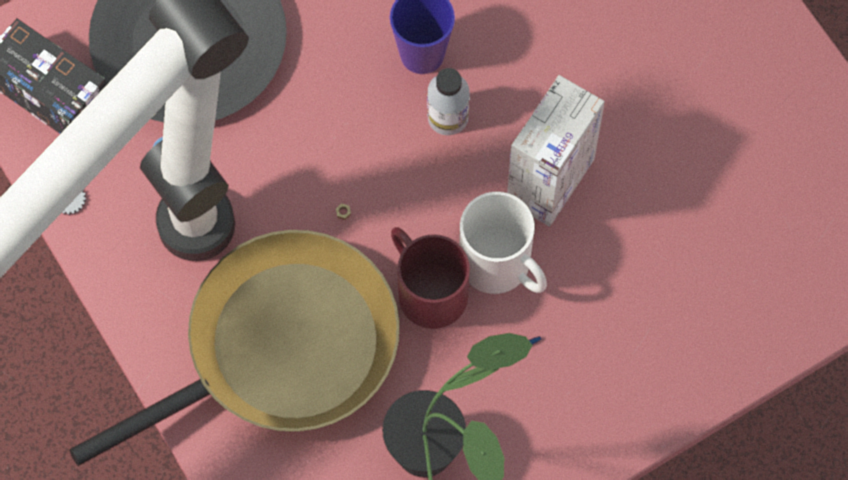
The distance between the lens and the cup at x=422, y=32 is 2.89 m.
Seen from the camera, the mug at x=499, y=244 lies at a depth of 2.80 m.
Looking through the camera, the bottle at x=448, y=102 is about 2.78 m away.
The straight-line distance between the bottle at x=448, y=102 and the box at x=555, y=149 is 0.18 m.
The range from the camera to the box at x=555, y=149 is 2.66 m.
